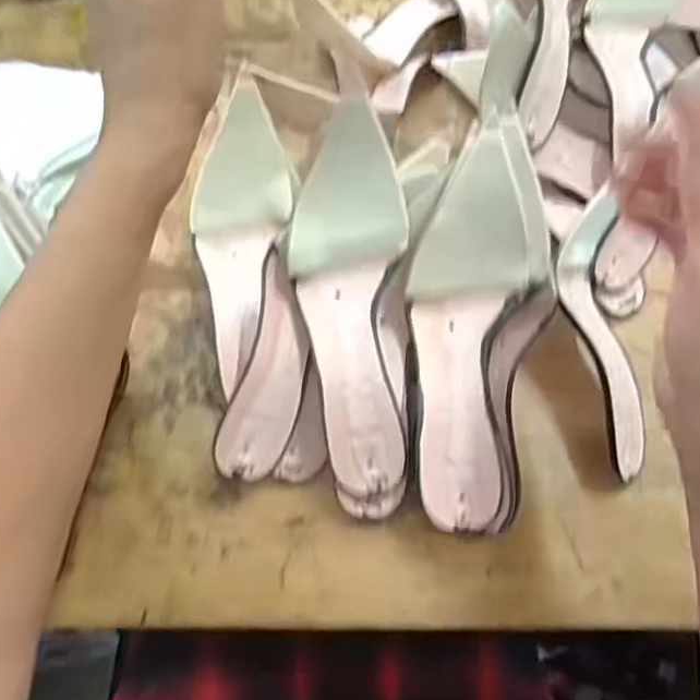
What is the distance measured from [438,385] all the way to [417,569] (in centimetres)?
12.3

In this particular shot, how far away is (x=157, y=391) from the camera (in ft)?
1.45

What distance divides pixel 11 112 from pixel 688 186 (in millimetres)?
507

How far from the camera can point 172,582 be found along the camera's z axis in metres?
0.39

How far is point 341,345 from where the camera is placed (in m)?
0.39

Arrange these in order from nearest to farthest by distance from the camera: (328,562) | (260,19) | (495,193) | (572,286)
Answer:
(495,193)
(328,562)
(572,286)
(260,19)

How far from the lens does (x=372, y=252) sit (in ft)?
1.29

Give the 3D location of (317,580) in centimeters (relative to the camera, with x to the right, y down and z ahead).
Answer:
(-2.1, 14.8, 39.5)

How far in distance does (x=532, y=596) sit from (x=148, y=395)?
29.4cm

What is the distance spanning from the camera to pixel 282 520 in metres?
0.41

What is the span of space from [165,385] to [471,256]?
233 mm

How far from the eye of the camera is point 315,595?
0.39 meters

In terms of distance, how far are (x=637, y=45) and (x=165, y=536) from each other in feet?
1.70

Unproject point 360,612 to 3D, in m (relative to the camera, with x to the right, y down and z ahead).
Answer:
(0.007, 0.165, 0.389)

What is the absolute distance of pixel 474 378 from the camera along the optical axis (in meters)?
0.38

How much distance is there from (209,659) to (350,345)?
0.926ft

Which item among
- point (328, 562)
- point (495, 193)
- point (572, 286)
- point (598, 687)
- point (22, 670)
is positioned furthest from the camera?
point (598, 687)

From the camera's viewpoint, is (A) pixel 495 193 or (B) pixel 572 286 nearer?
(A) pixel 495 193

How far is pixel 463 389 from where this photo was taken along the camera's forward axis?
0.38 meters

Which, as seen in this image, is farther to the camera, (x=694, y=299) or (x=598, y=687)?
(x=598, y=687)

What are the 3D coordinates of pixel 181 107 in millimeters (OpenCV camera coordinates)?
(-73, -105, 268)

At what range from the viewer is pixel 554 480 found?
1.390ft

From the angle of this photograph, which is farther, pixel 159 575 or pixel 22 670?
pixel 159 575
